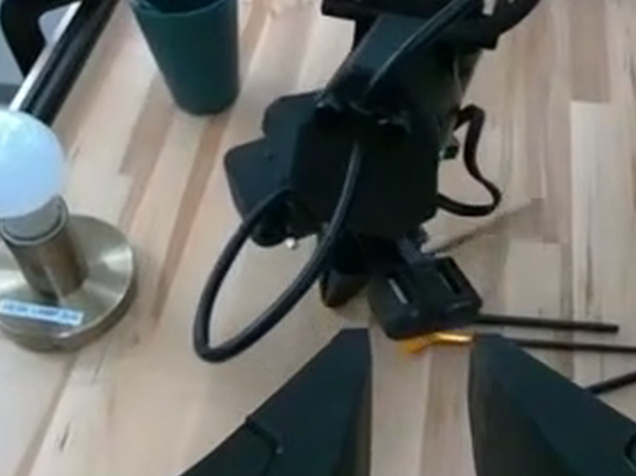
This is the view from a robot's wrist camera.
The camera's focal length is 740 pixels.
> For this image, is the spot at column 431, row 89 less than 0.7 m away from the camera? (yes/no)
Yes
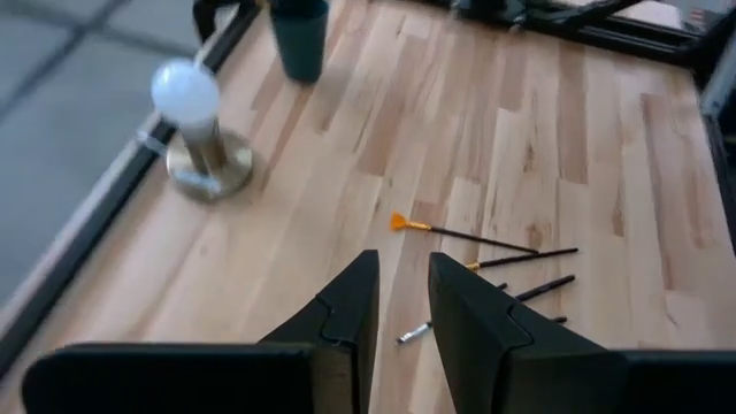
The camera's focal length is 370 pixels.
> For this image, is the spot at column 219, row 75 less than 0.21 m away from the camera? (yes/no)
No
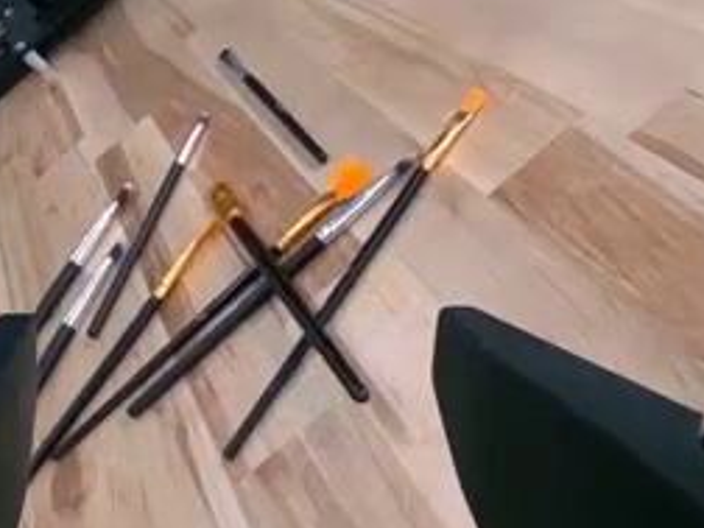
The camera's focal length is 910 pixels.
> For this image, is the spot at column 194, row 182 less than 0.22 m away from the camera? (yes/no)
No
